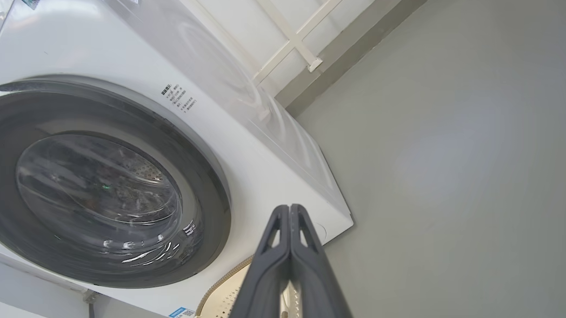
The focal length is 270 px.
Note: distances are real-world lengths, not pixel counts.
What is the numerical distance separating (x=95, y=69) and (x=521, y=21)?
2.992ft

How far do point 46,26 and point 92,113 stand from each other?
0.383 feet

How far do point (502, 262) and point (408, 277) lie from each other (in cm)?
14.2

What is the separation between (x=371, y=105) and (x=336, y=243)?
0.490 meters

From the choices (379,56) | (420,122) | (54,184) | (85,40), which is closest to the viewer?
(85,40)

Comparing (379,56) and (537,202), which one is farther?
(379,56)

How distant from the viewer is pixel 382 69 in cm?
98.1

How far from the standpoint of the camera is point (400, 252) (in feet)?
1.634

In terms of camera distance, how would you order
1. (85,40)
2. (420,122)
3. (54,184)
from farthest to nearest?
(420,122)
(54,184)
(85,40)

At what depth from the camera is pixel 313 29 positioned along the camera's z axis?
3.950ft

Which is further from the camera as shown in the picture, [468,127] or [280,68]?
[280,68]

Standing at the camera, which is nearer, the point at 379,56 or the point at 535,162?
the point at 535,162

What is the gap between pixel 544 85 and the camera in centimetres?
49.8

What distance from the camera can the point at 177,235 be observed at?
0.518 meters

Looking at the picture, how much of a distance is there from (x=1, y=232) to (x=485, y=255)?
82.3 centimetres

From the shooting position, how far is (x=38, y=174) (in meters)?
0.453

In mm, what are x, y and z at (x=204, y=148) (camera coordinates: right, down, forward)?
(-128, -16, 431)

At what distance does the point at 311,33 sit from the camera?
3.972 feet

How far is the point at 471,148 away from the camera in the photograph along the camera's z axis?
1.732 ft

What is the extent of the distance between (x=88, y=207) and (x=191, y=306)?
1.218 feet

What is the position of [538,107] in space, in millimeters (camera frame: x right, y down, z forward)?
(471, -95, 479)

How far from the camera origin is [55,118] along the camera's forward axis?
0.370 m

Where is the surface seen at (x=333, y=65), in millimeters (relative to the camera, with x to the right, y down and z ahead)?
(212, -389, 1121)
